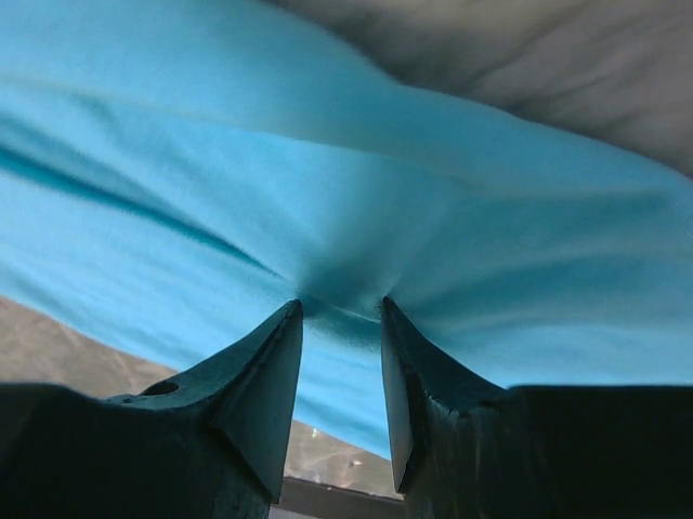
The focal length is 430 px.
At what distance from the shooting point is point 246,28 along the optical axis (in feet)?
0.286

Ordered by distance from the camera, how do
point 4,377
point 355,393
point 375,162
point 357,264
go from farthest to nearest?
point 4,377, point 355,393, point 357,264, point 375,162

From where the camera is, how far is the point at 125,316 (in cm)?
19.5

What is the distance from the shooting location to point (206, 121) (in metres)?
0.109

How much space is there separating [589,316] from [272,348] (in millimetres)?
89

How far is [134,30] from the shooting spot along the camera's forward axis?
0.092 metres

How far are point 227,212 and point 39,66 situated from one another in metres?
0.058

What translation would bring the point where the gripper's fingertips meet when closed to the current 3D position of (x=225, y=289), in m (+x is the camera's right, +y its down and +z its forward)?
(-0.043, -0.007, 0.009)

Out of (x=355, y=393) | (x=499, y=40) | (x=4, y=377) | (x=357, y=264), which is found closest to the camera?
(x=499, y=40)

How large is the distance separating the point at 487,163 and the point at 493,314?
2.13 inches

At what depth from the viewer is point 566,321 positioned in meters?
0.125

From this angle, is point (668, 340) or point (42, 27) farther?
point (668, 340)

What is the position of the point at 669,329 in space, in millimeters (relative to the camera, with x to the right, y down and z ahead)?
(88, 20, 118)

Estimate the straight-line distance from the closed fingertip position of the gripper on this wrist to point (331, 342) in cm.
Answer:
2.2

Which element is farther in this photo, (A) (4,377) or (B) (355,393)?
(A) (4,377)

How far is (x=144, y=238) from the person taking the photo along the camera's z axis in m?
0.149

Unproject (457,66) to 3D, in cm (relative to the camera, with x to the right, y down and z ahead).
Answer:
(2.1, -3.8, 8.5)

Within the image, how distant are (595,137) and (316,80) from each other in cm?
6.0

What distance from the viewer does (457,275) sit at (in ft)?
0.404

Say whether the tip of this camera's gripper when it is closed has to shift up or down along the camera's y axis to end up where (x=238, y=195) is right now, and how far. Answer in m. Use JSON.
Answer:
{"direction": "up", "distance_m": 0.037}

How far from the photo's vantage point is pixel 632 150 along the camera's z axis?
0.088 metres

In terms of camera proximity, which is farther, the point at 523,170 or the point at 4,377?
the point at 4,377

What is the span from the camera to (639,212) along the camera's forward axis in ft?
0.308

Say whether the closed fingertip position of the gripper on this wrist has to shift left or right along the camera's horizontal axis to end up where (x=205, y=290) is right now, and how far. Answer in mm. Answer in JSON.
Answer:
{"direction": "left", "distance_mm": 52}

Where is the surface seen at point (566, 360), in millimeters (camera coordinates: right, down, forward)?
(70, 34, 140)

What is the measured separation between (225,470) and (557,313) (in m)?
0.098

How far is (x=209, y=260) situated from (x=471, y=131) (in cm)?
9.9
